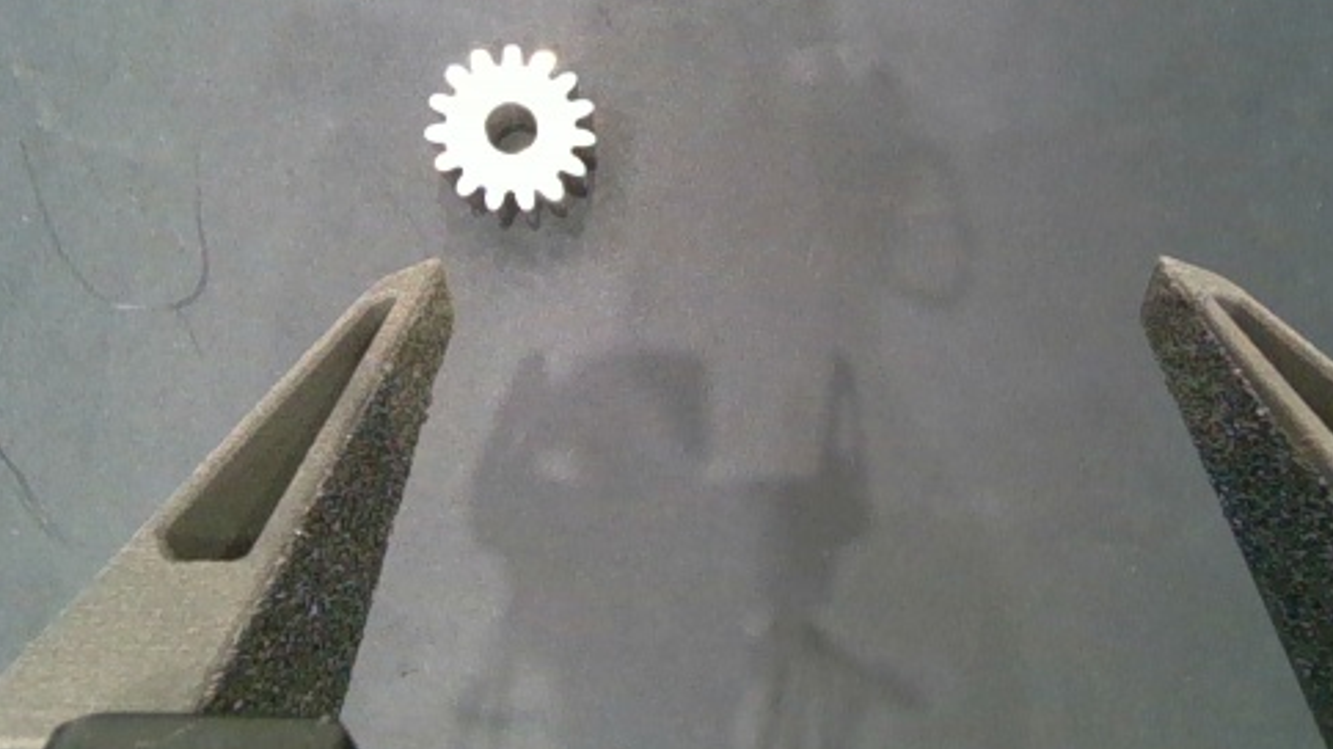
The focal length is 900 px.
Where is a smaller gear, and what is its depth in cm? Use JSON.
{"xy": [510, 133], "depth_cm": 28.5}
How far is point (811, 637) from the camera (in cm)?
30.8
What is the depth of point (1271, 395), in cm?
9.6
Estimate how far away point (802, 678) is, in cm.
30.7
